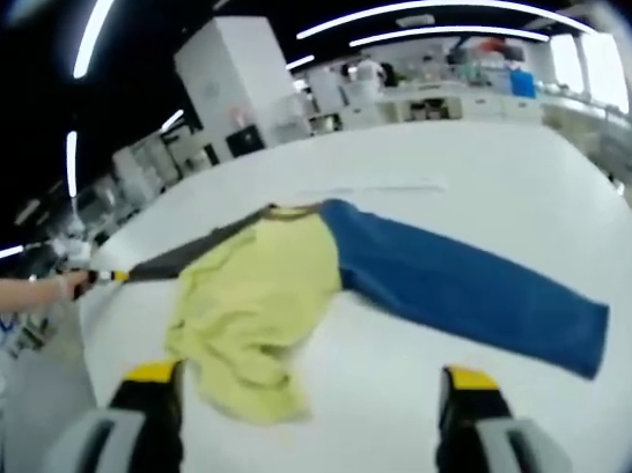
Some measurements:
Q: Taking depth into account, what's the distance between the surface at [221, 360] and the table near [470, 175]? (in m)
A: ~0.481 meters
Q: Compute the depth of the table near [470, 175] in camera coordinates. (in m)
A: ~0.380 meters
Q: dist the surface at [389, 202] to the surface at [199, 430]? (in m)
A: ~0.402 meters
